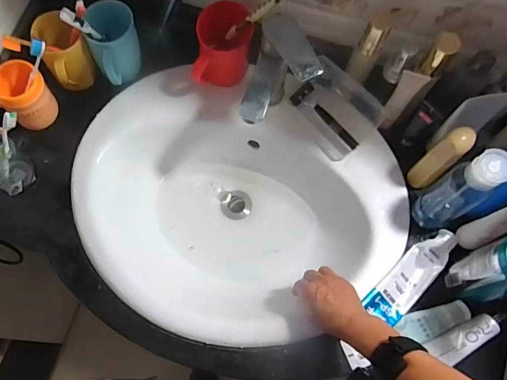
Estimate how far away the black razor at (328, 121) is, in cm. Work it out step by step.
Opposite edges: (299, 86), (349, 152)
Actual size across the line of sight: about 13.7 cm
Size in pixels = sqrt((349 - 299)^2 + (152 - 86)^2) = 83 px
Focal length: about 400 px
Depth = focal length * actual size / size in pixels = 400 * 13.7 / 83 = 66.0 cm
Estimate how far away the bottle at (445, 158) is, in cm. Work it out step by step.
Opposite edges: (409, 186), (473, 129)
Actual size across the line of sight: about 12.5 cm
Size in pixels = sqrt((473 - 409)^2 + (186 - 129)^2) = 86 px
Depth = focal length * actual size / size in pixels = 400 * 12.5 / 86 = 58.1 cm
